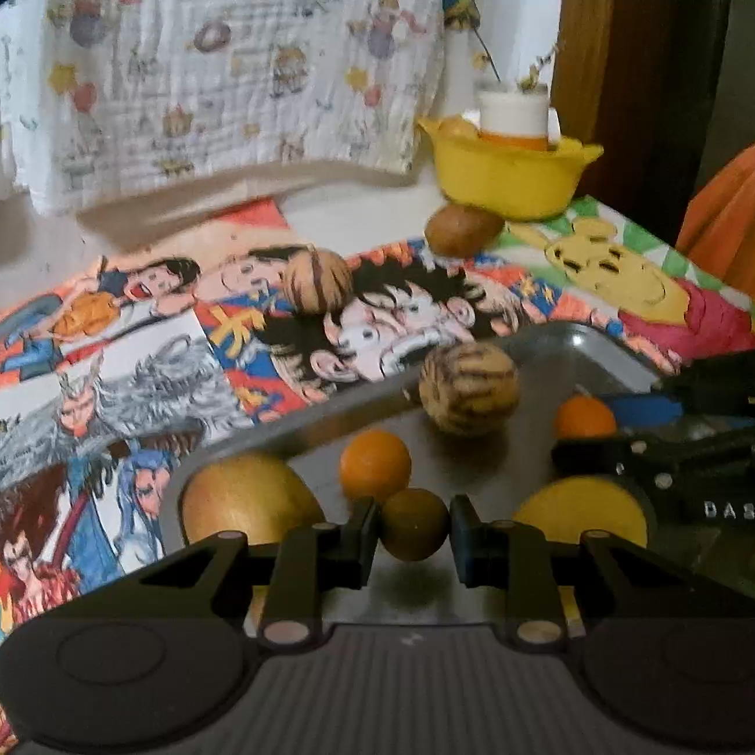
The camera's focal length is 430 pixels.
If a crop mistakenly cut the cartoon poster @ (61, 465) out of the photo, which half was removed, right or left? Left.
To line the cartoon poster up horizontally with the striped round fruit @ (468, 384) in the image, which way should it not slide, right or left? Left.
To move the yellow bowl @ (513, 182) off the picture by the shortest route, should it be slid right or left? Right.
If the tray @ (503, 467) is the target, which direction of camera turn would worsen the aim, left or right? Left.
